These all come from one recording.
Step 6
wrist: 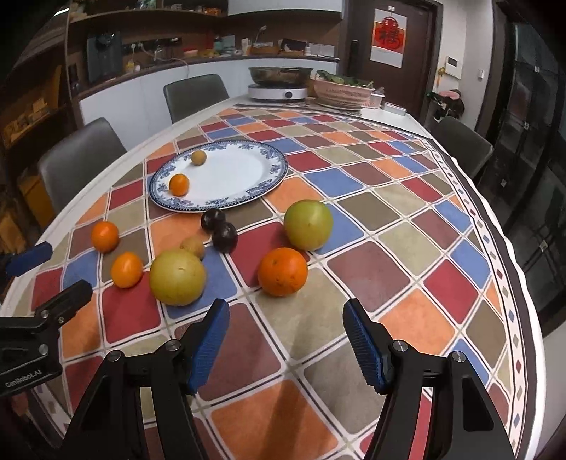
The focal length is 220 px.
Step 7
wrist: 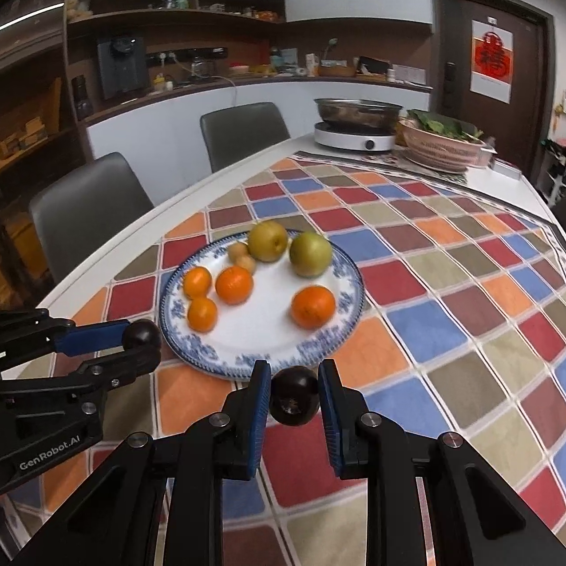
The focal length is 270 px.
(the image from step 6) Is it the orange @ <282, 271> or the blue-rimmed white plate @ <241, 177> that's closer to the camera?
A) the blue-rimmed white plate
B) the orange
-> B
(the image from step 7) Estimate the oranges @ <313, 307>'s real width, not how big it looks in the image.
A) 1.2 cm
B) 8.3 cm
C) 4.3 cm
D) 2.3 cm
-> C
